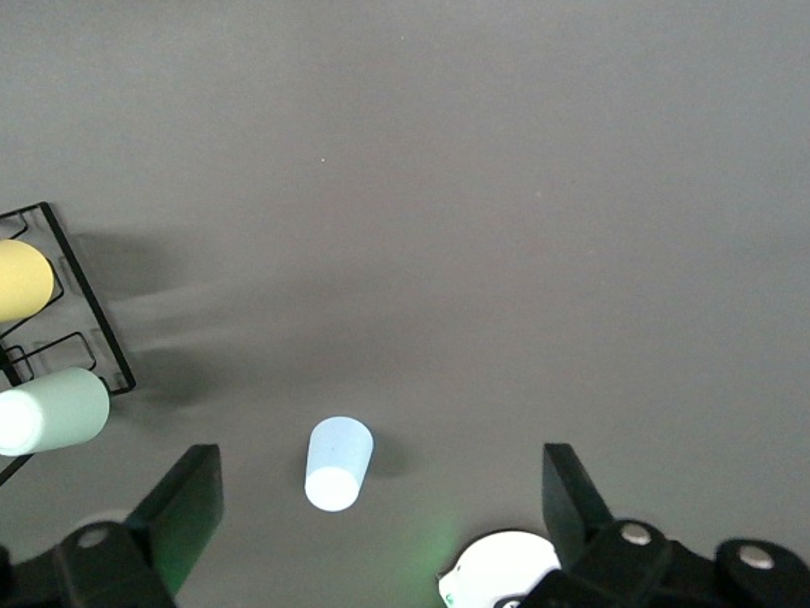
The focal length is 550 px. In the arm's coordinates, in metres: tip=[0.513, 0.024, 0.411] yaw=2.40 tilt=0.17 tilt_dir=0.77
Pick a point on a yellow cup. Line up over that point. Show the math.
Yellow cup: pixel (2, 281)
Going straight down, the gripper lands at: (396, 212)
Error right in the picture ≈ -0.330 m
Error up in the picture ≈ -0.032 m
Picture right, in the arm's axes = (cos(yaw), sin(yaw)) = (cos(2.40), sin(2.40)) = (-0.737, 0.675)
Picture up, in the arm's axes = (-sin(yaw), cos(yaw)) = (-0.675, -0.737)
Move = error right · picture right + error up · picture up = -0.330 · (-0.737, 0.675) + (-0.032) · (-0.675, -0.737) = (0.265, -0.199) m
Target = tip + move = (0.513, 0.024) + (0.265, -0.199) = (0.778, -0.175) m
Length of the move = √(0.265² + (-0.199)²) = 0.331 m
Already lined up (within 0.02 m)? 0.331 ≥ 0.02, so no
